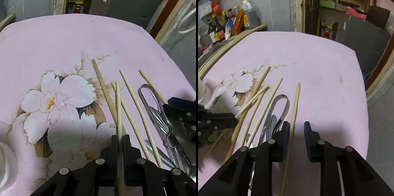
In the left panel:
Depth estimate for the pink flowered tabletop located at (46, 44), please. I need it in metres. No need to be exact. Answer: approximately 0.19 m
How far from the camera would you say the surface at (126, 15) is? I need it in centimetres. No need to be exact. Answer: approximately 83 cm
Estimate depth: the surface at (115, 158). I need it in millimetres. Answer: approximately 83 mm
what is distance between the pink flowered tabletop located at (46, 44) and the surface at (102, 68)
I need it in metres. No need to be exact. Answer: approximately 0.12 m
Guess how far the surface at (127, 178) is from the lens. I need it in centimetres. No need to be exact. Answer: approximately 6 cm
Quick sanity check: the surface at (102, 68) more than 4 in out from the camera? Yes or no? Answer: yes
